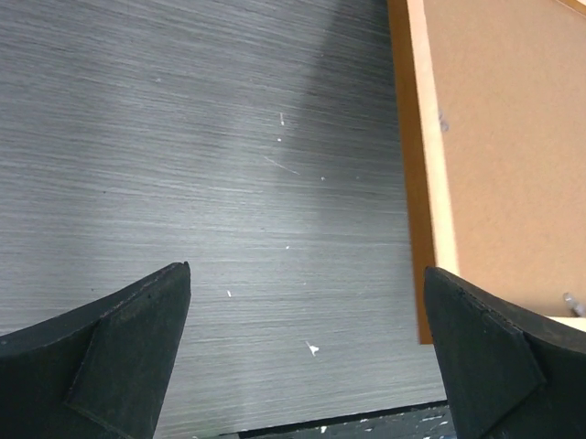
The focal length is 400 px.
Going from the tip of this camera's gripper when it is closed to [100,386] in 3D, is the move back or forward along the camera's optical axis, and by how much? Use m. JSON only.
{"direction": "back", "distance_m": 0.062}

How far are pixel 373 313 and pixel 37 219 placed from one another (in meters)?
0.331

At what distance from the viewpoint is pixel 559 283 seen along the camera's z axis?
0.248m

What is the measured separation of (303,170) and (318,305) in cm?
14.5

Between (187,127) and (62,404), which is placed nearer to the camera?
(62,404)

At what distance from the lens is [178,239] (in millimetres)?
343

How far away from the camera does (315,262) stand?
395 millimetres

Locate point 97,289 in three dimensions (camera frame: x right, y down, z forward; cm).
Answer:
(-16.1, 5.8, 33.4)

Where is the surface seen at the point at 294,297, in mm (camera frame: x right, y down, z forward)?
(2, 79, 400)

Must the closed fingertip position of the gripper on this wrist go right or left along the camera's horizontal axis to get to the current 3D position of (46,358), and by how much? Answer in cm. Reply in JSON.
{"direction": "left", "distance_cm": 4.8}

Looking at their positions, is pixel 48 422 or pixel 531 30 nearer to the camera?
pixel 48 422

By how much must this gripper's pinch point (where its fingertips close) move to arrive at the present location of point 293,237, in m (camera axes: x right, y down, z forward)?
(-0.004, -0.002, 0.228)

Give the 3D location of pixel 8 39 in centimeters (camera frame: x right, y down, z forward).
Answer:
(-18.5, -11.7, 26.5)

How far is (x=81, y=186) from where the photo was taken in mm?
306

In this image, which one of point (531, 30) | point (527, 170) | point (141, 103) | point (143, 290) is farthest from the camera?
point (531, 30)

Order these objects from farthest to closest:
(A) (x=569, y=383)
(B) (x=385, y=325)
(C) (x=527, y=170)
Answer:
(B) (x=385, y=325) > (C) (x=527, y=170) > (A) (x=569, y=383)

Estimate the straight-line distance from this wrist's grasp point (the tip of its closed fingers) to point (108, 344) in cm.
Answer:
7.5

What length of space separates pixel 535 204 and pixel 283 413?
0.343 meters

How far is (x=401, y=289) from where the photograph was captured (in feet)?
1.455

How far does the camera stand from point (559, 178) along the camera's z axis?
0.916 ft

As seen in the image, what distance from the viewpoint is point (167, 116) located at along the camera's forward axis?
31.0cm

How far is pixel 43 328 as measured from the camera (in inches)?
3.42

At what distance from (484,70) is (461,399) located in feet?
0.805

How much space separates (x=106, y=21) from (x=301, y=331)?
32.1 cm

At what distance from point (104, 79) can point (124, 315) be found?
0.245 meters

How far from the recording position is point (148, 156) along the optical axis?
31.5cm

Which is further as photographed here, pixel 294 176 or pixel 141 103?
pixel 294 176
